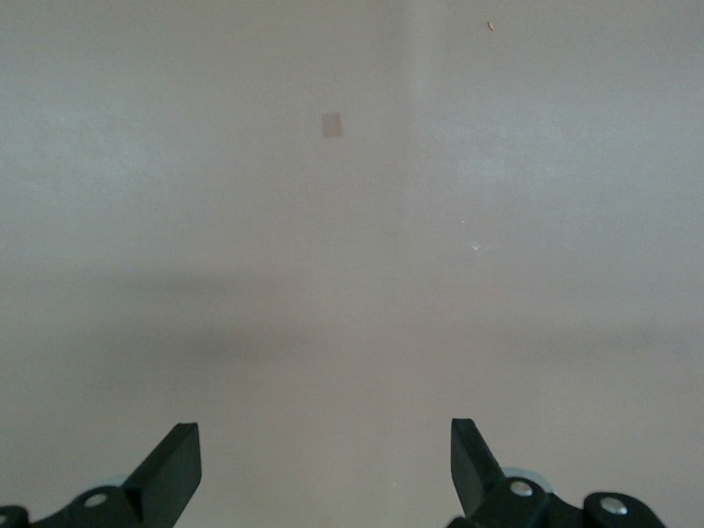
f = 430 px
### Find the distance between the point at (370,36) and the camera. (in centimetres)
Close to 52.5 centimetres.

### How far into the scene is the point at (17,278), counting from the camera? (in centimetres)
56.6 centimetres.

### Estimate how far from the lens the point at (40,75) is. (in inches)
That's 20.7 inches.

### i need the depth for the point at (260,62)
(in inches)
The depth is 20.8 inches.

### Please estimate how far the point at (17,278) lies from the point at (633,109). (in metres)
About 0.839 metres, straight-line.

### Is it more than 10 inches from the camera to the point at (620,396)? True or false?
True.

